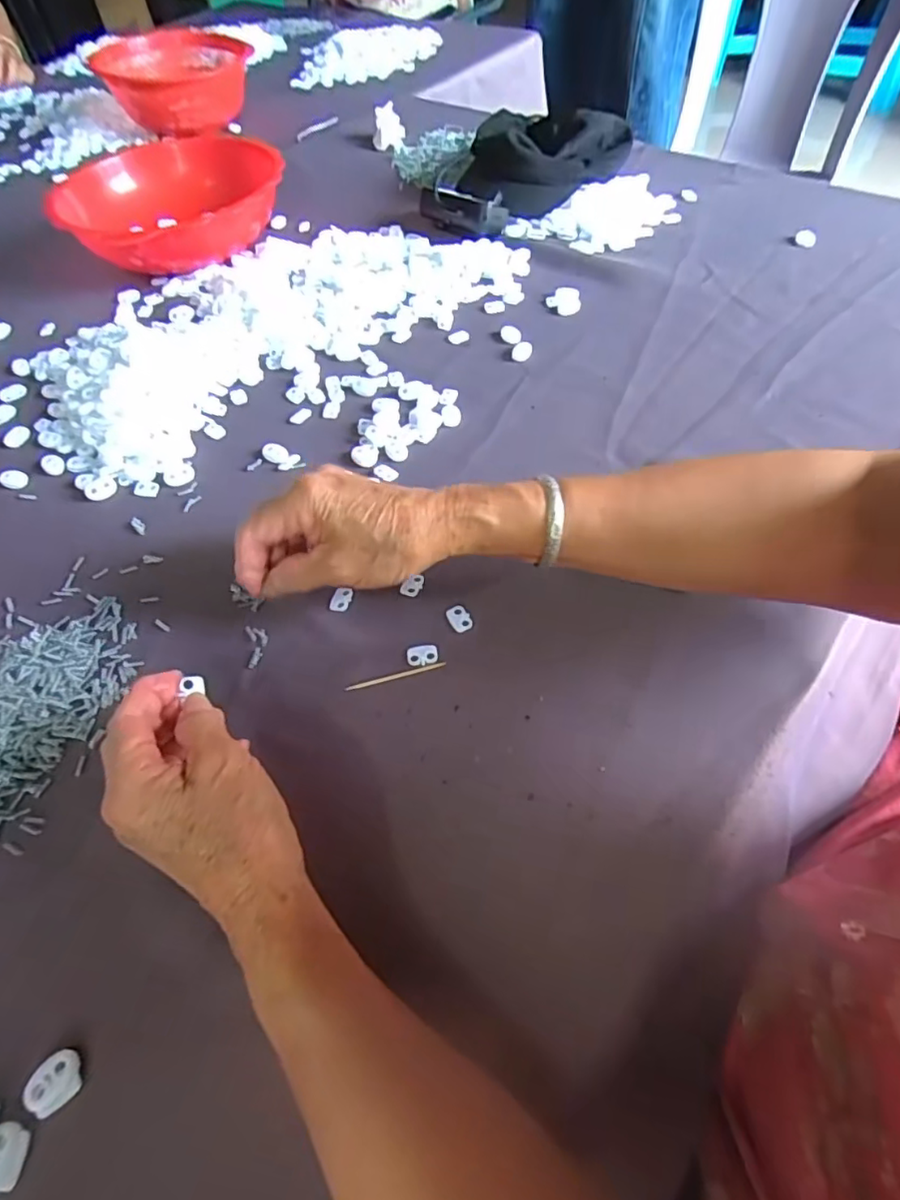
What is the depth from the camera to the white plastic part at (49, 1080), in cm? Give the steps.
Edge pixels: (26, 1111), (81, 1057)
Actual size across the line of sight: about 3.3 cm
Size in pixels = sqrt((81 - 26)^2 + (1111 - 1057)^2) = 77 px
Focal length: about 600 px
Distance = focal length * actual size / size in pixels = 600 * 3.3 / 77 = 25.7 cm
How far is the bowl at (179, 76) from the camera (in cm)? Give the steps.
Edge pixels: (87, 62), (247, 62)
Actual size across the line of sight: about 26.0 cm
Size in pixels = 247 - 87 = 160 px
Distance = focal length * actual size / size in pixels = 600 * 26.0 / 160 = 97.5 cm
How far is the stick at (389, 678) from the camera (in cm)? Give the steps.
Edge pixels: (344, 691), (446, 662)
Actual size across the line of sight: about 6.4 cm
Size in pixels = sqrt((446 - 344)^2 + (691 - 662)^2) = 106 px
Distance = focal length * actual size / size in pixels = 600 * 6.4 / 106 = 36.2 cm
